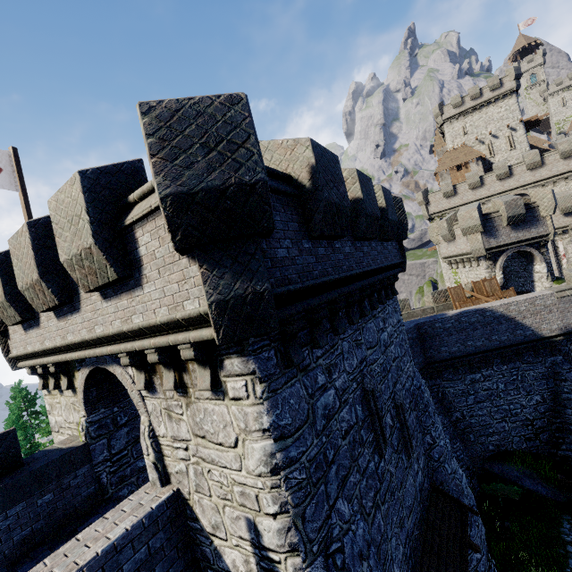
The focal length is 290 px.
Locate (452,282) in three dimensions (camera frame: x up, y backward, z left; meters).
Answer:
(0.44, -40.41, -23.55)

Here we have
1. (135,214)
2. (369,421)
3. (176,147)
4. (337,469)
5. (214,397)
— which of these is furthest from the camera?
(369,421)

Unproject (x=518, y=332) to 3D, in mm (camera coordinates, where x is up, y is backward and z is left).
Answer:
(-2786, -17312, -14093)

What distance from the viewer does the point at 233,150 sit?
3.62 metres

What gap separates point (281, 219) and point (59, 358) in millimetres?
6917

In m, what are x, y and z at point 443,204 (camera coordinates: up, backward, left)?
(11.29, -39.50, -21.79)

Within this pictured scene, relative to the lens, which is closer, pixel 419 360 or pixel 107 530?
pixel 107 530

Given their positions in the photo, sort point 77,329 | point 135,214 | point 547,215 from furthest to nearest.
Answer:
point 547,215
point 77,329
point 135,214

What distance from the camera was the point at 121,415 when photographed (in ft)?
27.8

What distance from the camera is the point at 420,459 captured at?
10242mm

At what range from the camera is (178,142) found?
11.5ft

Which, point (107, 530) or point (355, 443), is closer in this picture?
point (107, 530)

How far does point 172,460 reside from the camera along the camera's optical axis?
5.85 meters

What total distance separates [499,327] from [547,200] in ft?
36.6

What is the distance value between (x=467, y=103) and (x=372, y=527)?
59840 mm

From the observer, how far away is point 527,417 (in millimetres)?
17797

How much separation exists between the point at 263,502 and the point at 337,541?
1613mm

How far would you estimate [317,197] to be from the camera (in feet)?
17.4

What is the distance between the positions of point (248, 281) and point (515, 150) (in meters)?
58.0

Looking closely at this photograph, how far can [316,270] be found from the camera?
217 inches

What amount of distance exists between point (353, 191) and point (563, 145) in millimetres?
40704

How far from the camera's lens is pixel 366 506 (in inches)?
247

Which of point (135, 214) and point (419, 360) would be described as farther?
point (419, 360)
